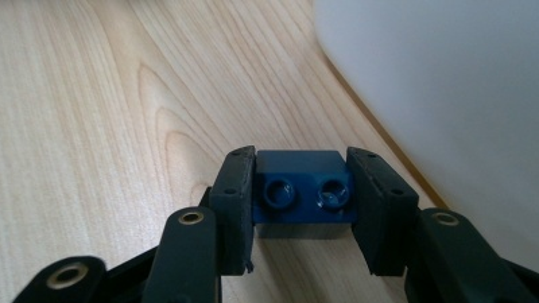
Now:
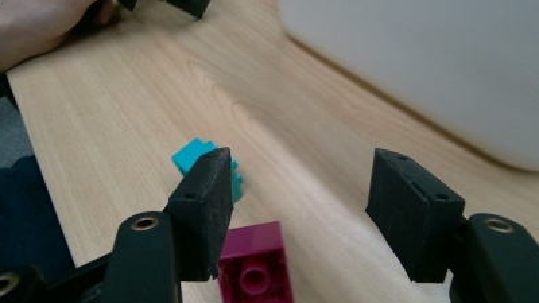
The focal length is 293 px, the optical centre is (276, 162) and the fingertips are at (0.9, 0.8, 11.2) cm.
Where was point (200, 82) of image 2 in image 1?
[149, 120]
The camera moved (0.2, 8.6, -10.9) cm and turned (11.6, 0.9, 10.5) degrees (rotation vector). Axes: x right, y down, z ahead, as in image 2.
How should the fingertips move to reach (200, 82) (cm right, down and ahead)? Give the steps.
Same point in image 1: (149, 120)
Lens distortion: small
Corrected for the turn = (149, 120) rotated by (-11.6, -0.9, -10.5) degrees = (143, 204)
Disparity in y = 204 - 82 = 122 px
Pixels from centre = 204 - 162 = 42 px
Depth = (focal length · move down - pixels from centre · move ahead) / disparity = (293 · 8.6 - 42 · (-10.9)) / 122 = (2519.8 - (-457.8)) / 122 = 2977.6 / 122 = 24.4 cm
Right of the camera = (x - centre x) · depth / focal length = (200 - 276) · 24.4 / 293 = -6.3 cm
Down from the camera = (y - centre y) · depth / focal length = (82 - 162) · 24.4 / 293 = -6.7 cm
From the fingertips = (right, down, depth) - fingertips = (-6.3, -6.7, 24.4) - (0.9, 0.8, 11.2) = (-7.2, -7.5, 13.2) cm
Would closing now pinch that exact spot? no
